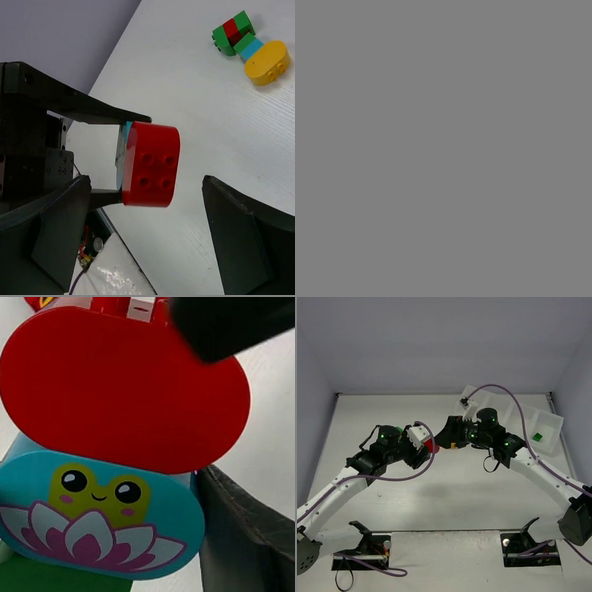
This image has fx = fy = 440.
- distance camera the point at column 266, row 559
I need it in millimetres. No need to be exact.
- about 78 millimeters
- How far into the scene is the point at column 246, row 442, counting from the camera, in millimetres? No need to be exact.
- about 349 millimeters
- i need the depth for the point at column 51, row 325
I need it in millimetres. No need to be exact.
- about 98 millimeters
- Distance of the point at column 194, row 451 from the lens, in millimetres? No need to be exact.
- about 114 millimeters
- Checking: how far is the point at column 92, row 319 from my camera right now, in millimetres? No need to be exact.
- about 97 millimeters
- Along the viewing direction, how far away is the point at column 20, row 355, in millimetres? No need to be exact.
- about 101 millimeters
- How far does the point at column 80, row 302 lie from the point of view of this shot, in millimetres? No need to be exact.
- about 103 millimeters
